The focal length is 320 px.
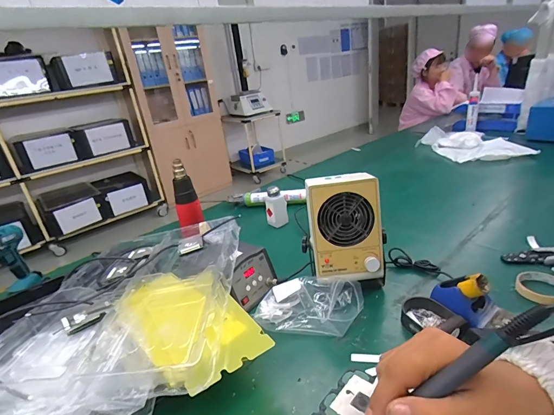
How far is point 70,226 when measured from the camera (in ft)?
7.764

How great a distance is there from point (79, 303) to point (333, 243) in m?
0.498

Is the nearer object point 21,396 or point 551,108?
point 21,396

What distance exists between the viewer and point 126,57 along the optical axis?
7.594 ft

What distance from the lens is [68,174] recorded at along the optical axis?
98.51 inches

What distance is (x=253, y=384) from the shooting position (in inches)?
20.77

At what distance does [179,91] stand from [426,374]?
9.100 ft

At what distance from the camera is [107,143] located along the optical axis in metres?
2.368

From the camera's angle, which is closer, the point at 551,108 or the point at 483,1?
the point at 483,1

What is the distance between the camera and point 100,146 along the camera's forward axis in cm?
231.4

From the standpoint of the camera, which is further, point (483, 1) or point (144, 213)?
point (144, 213)

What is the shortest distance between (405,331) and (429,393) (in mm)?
394

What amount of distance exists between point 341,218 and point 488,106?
153.1 cm

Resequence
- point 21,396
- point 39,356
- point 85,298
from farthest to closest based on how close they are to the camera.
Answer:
point 85,298 → point 39,356 → point 21,396

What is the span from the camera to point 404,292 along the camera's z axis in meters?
0.681

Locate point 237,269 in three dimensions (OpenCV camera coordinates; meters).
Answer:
(-0.084, 0.131, 0.683)

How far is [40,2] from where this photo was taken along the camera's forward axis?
356mm

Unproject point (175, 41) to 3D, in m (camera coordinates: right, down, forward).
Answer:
(-0.777, -1.273, 2.484)

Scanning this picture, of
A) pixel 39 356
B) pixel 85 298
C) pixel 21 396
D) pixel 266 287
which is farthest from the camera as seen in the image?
pixel 266 287

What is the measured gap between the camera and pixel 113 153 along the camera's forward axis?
8.061 feet

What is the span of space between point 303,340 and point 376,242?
0.236m

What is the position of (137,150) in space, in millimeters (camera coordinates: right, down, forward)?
(-1111, -455, 2573)

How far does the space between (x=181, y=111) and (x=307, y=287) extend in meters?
2.427
